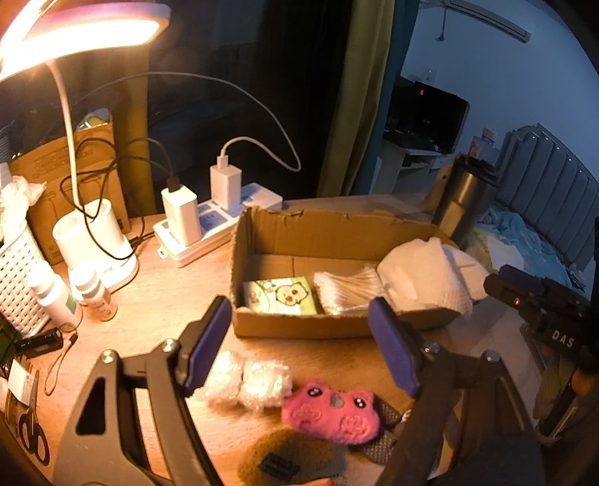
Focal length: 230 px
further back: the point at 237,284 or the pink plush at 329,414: point at 237,284
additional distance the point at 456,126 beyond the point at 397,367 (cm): 111
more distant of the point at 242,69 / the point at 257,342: point at 242,69
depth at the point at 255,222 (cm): 25
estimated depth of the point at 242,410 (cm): 15
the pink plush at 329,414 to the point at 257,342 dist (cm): 10
